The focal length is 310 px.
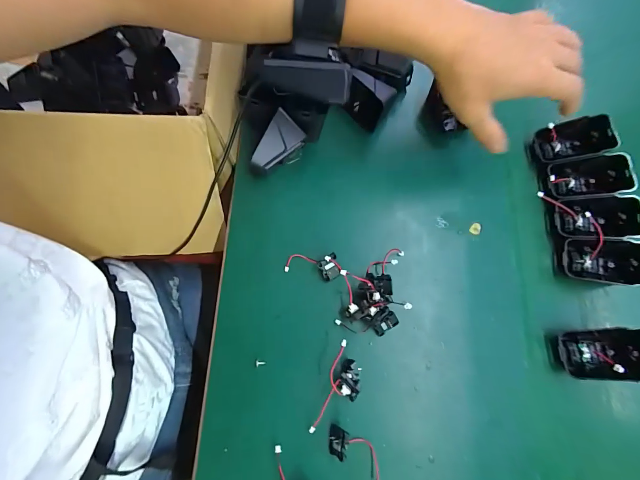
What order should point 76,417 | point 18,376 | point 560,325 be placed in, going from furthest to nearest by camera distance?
point 560,325
point 76,417
point 18,376

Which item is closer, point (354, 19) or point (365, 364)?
point (354, 19)

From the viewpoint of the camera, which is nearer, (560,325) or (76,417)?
(76,417)

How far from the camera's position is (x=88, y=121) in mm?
267

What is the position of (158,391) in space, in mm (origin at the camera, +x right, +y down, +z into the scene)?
(-183, 171, 347)

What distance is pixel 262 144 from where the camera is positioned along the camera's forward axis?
0.306 m

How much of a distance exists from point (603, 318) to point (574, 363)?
61mm

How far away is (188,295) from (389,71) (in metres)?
0.368

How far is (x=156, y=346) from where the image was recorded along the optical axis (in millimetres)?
374

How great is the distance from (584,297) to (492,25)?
281mm

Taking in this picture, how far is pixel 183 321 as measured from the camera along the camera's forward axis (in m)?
0.401

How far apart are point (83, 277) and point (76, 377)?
10.1 centimetres

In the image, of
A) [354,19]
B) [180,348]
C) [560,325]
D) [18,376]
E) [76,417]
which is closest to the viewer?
[354,19]

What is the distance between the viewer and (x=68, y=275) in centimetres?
31.7

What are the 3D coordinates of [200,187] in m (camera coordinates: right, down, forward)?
(-0.127, -0.055, 0.328)

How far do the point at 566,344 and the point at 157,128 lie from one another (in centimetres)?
43.5

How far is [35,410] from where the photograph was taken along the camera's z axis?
10.25 inches

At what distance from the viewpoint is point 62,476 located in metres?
0.274

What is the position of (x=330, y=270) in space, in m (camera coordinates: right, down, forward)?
(0.010, 0.031, 0.305)

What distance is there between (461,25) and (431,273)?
0.209 meters

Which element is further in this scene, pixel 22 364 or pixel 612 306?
pixel 612 306

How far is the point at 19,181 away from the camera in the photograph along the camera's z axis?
29.6 cm

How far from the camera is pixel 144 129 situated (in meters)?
0.275
